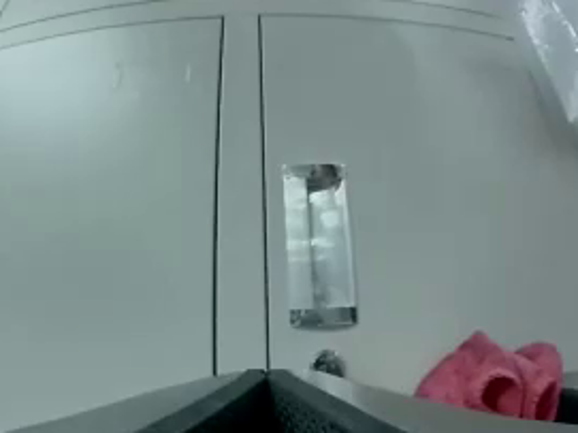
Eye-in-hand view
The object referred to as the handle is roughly 104 mm long.
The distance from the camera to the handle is 200 mm.
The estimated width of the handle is 42 mm.
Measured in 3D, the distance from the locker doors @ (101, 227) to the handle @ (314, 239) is 140 mm.
